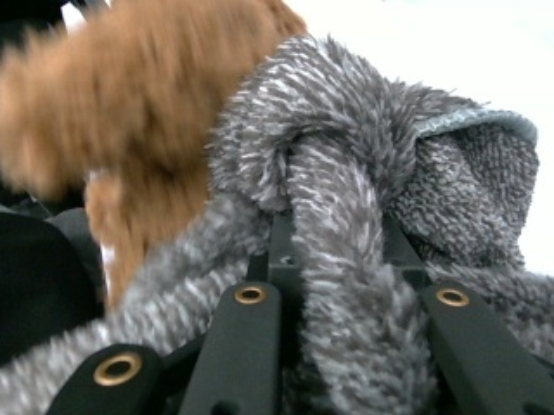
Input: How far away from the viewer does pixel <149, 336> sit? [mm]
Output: ~83 millimeters.
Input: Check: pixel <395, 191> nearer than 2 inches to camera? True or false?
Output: False.
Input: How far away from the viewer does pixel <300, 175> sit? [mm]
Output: ~86 millimeters.
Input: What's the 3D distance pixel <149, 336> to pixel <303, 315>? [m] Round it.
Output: ~0.03 meters.
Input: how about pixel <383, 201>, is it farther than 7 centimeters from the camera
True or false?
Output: True.
